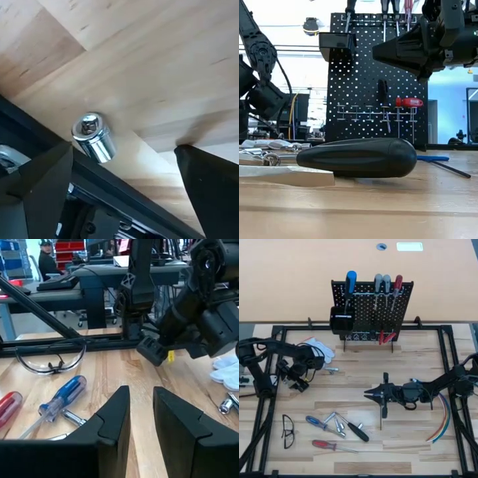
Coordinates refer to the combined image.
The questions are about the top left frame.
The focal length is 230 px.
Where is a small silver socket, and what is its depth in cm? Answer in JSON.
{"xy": [92, 134], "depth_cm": 9.5}
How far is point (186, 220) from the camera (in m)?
0.188
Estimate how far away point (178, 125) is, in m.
0.087
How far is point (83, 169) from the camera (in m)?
0.130
